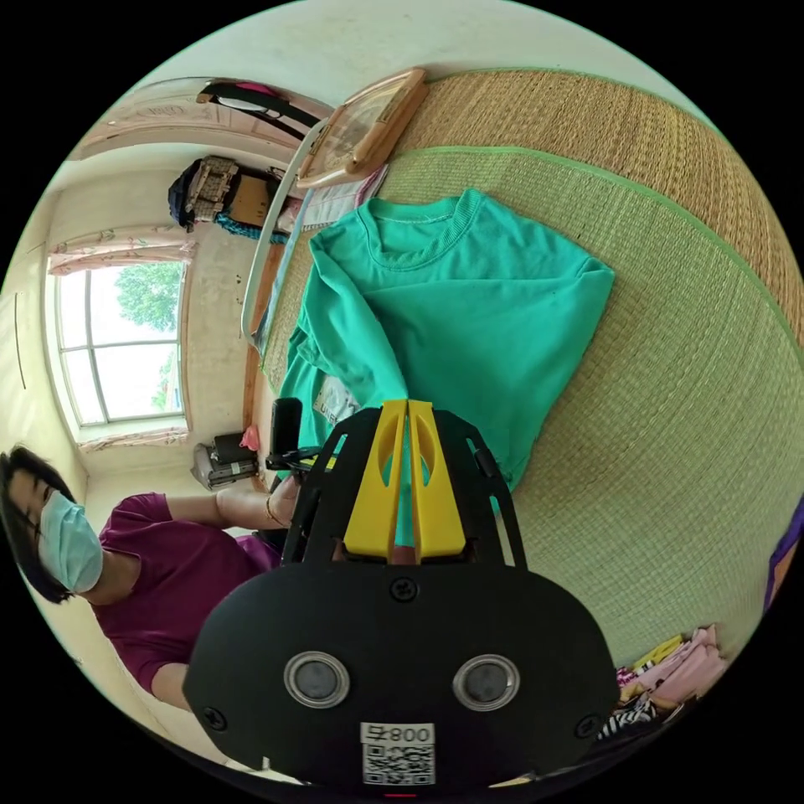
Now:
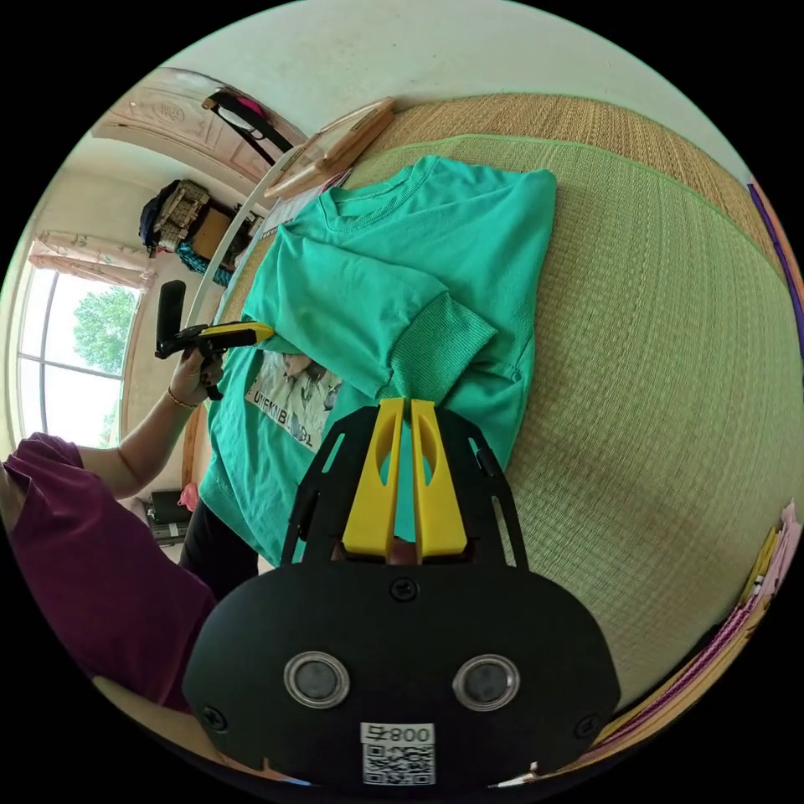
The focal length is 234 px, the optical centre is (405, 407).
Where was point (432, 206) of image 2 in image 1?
[475, 274]
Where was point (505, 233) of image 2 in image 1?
[534, 361]
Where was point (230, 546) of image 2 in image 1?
hidden
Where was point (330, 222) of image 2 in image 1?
[372, 248]
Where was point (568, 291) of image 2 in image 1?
[576, 419]
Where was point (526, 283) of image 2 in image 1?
[537, 415]
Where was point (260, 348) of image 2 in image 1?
[321, 369]
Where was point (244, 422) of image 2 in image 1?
[313, 425]
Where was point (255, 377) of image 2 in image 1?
[319, 390]
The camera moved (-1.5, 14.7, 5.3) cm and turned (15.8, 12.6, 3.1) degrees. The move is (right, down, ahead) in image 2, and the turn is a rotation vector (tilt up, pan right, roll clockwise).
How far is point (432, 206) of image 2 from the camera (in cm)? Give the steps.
In image 1: (475, 274)
Lens distortion: too large to triangulate
Depth ≈ 20.6 cm
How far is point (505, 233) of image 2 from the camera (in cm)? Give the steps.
In image 1: (534, 361)
Lens distortion: too large to triangulate
Depth ≈ 14.6 cm
